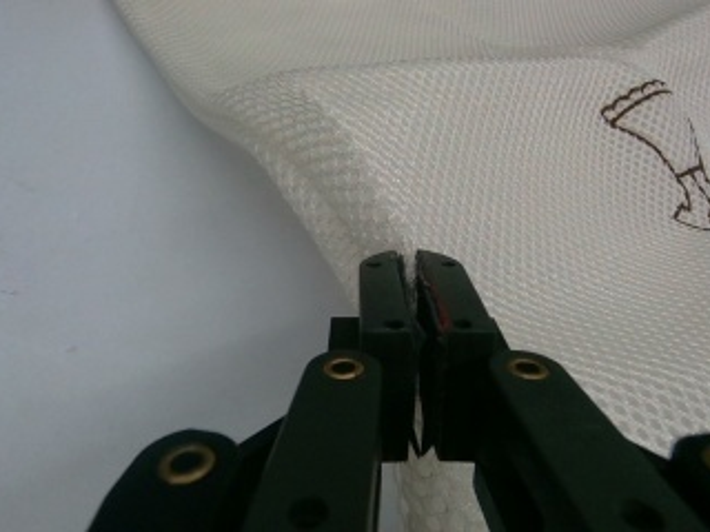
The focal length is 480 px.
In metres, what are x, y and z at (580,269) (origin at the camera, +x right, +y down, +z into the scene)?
(0.086, 0.001, 0.182)

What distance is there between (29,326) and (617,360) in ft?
0.648

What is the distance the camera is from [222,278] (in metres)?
0.182

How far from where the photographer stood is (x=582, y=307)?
173 millimetres

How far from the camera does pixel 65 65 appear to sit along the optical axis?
23.8cm

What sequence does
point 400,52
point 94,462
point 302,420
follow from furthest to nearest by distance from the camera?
point 400,52, point 94,462, point 302,420

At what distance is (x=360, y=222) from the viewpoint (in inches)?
5.40

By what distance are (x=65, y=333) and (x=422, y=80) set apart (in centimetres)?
15.5

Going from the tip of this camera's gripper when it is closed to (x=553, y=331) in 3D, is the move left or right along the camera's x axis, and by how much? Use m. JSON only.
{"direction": "right", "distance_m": 0.057}

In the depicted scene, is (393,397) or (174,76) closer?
(393,397)

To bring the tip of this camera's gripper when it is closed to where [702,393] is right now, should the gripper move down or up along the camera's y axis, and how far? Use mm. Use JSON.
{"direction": "down", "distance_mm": 33}

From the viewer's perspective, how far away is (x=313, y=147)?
0.148 metres

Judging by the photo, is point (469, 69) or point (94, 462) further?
point (469, 69)

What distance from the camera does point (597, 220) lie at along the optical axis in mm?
194

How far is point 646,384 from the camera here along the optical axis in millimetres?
151

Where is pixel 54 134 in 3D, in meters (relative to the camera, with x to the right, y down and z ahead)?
(-0.132, -0.058, 0.212)

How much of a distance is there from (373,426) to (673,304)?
0.553 feet

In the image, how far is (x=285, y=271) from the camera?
0.617 feet

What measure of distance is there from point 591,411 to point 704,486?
0.014 meters

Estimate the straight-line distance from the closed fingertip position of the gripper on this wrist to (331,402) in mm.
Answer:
51

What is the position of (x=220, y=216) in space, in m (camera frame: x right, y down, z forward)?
(-0.055, -0.021, 0.198)

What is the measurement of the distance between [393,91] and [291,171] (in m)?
0.053

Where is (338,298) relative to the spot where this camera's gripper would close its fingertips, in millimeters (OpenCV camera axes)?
(-17, 5, 71)

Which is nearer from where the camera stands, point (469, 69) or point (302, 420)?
point (302, 420)

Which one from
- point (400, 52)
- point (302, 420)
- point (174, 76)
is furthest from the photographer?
point (400, 52)

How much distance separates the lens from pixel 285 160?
0.509 feet

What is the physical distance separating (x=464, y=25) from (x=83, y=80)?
224 millimetres
